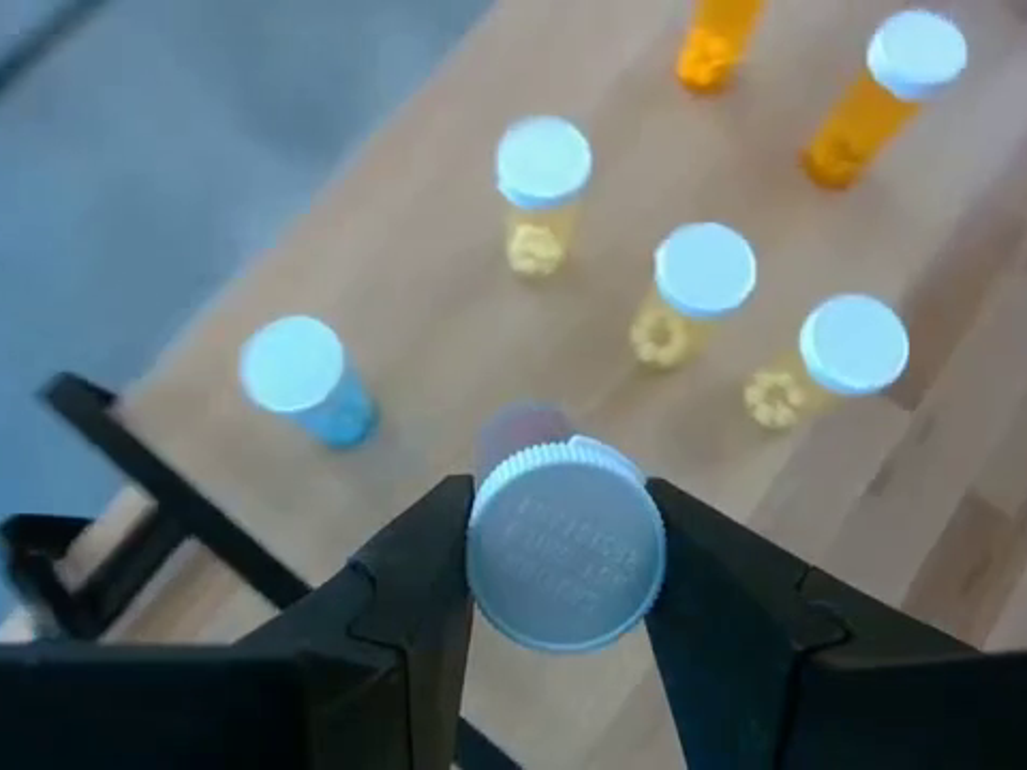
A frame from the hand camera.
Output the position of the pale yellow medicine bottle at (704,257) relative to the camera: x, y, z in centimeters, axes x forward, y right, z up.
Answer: (18.6, 5.4, 3.6)
